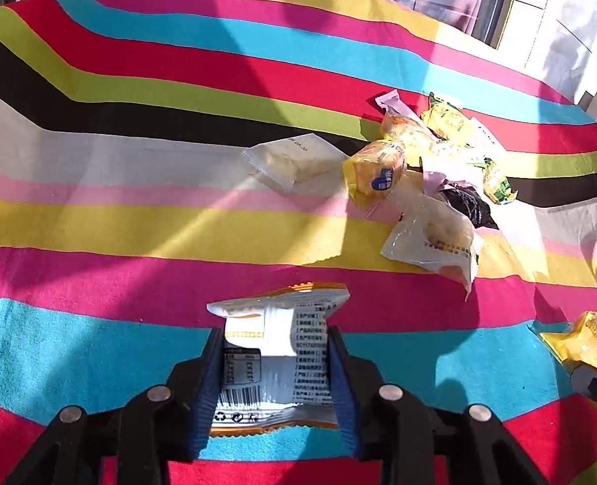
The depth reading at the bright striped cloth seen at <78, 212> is 7 inches.
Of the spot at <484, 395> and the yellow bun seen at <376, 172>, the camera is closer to the spot at <484, 395>.
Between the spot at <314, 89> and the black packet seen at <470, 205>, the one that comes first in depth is the black packet seen at <470, 205>.
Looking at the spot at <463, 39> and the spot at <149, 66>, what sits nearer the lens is the spot at <149, 66>.
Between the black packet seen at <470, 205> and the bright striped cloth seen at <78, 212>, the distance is 12 inches.
